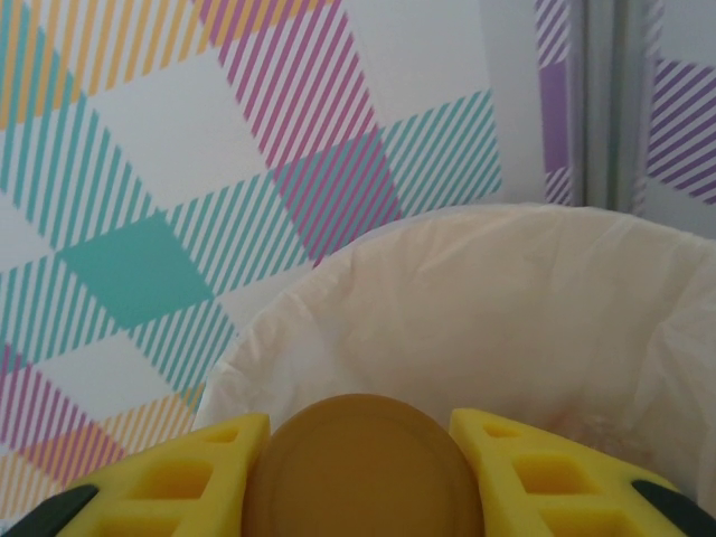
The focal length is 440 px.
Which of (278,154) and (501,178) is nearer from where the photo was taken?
(278,154)

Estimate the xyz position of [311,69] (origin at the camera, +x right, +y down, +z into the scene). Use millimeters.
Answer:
(-28, -135, 295)

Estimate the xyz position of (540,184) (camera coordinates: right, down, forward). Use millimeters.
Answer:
(162, -74, 377)

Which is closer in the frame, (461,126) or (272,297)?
(461,126)

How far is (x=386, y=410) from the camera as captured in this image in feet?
0.258

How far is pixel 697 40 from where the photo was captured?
0.847ft

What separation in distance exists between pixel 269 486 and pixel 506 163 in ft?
1.131

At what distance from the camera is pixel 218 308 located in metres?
0.386

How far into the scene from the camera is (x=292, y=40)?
284 millimetres

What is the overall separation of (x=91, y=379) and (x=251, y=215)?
22.5cm

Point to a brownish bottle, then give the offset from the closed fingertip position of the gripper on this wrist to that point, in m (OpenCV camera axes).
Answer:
(358, 459), offset (-0.001, -0.003, -0.020)

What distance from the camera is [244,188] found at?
13.06 inches

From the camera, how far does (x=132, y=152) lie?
0.302m

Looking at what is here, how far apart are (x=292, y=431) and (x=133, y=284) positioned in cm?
32.9

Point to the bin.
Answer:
(503, 324)

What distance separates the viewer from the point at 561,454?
7.0 cm

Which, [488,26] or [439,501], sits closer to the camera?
[439,501]

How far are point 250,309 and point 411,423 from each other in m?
0.331

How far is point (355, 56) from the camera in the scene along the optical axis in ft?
0.970
